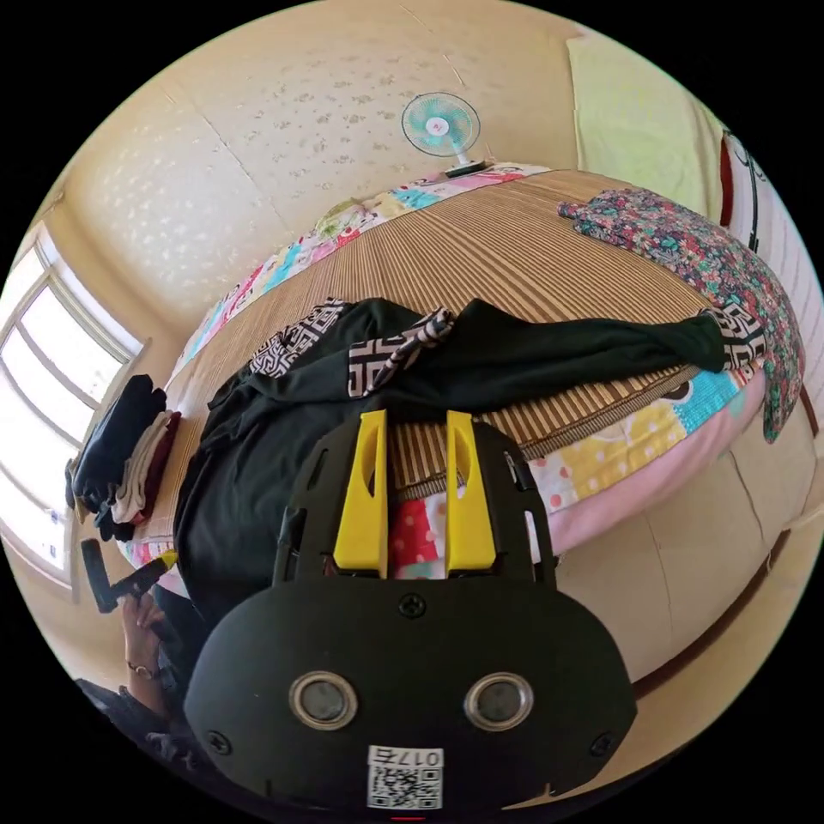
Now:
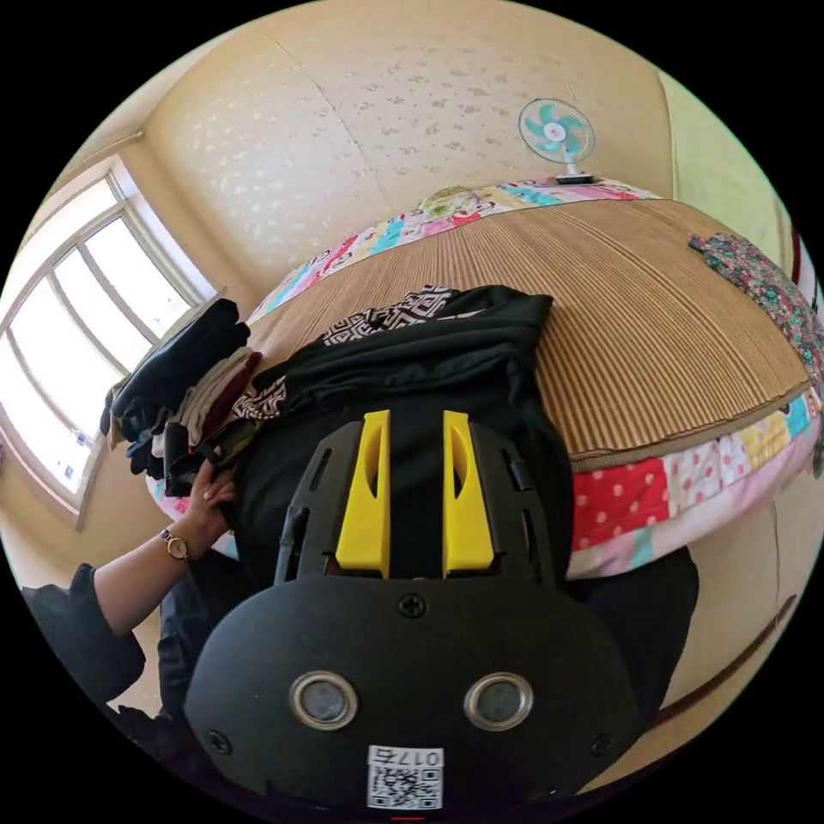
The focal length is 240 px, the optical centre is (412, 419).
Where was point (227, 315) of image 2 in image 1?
[144, 385]
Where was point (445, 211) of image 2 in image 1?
[335, 230]
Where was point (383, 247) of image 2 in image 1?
[277, 280]
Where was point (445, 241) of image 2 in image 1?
[319, 271]
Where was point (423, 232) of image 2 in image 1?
[312, 258]
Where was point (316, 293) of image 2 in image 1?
[219, 342]
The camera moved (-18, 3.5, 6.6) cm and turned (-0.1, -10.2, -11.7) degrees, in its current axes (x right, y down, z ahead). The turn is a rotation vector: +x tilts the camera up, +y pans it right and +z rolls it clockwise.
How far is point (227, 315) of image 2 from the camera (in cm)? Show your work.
Match in image 1: (144, 385)
Lens distortion: too large to triangulate
Depth ≈ 49.9 cm
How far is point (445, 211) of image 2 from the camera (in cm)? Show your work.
Match in image 1: (335, 230)
Lens distortion: too large to triangulate
Depth ≈ 93.3 cm
